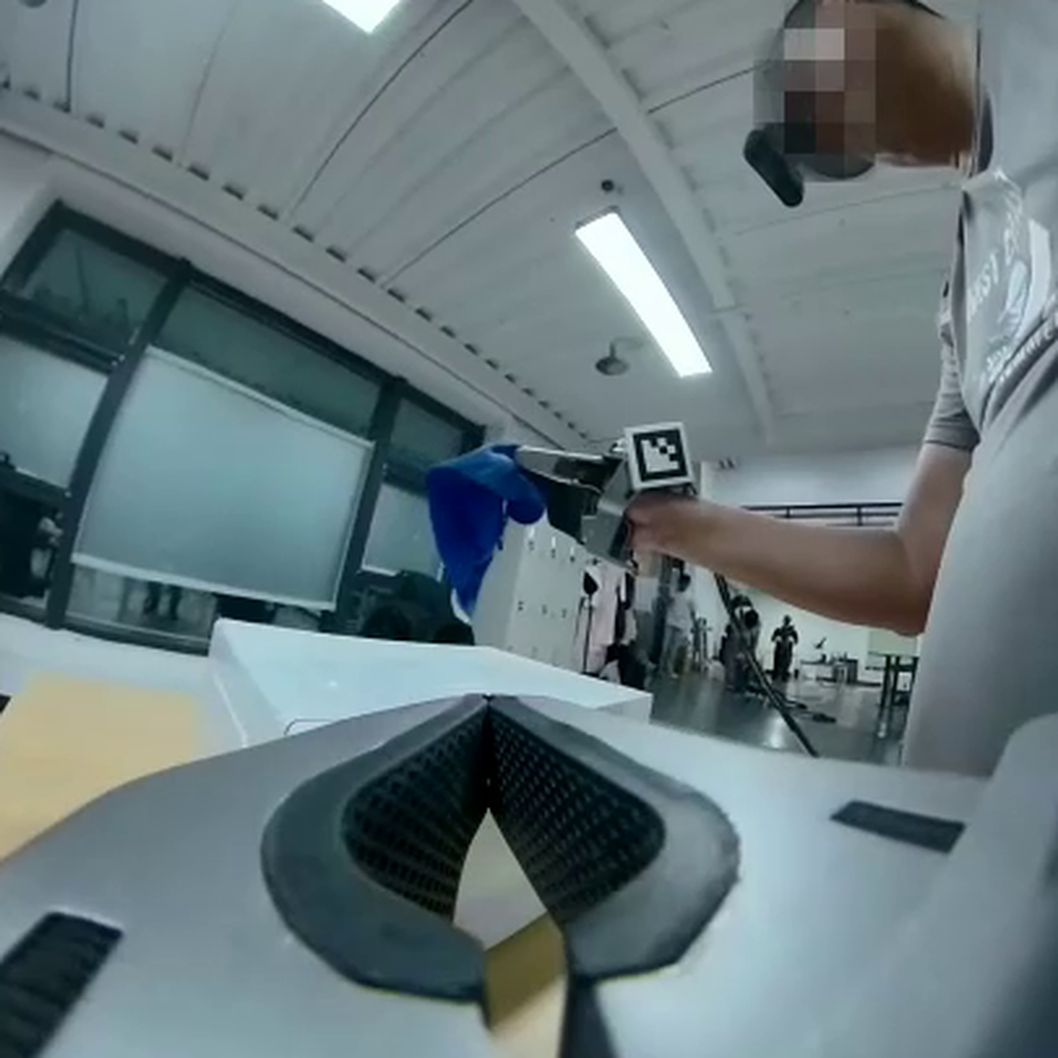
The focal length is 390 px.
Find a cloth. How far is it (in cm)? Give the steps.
Position in the image: (478, 488)
Endpoints: (439, 544), (543, 509)
Size in pixels = √((543 - 439)² + (544 - 509)²) = 110 px
Real size ≈ 12.9 cm
Distance from the camera = focal length · real size / size in pixels = 390 · 12.9 / 110 = 45.7 cm
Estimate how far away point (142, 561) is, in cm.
184.5
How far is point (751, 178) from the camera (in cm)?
122.9
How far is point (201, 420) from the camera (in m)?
2.115
